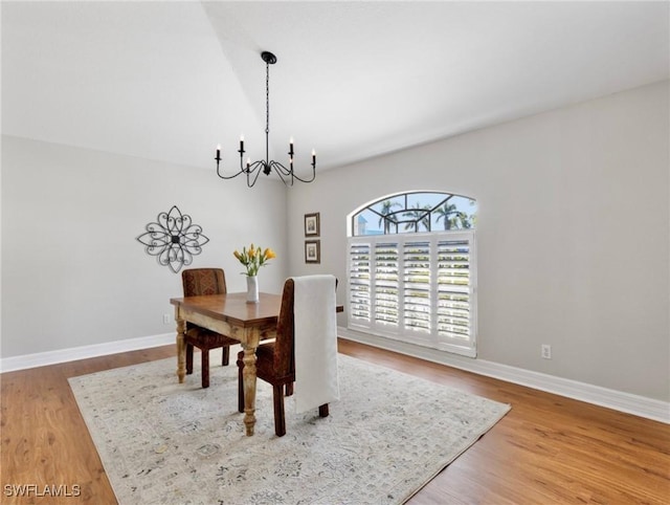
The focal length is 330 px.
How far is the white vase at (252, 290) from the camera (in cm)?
288.3
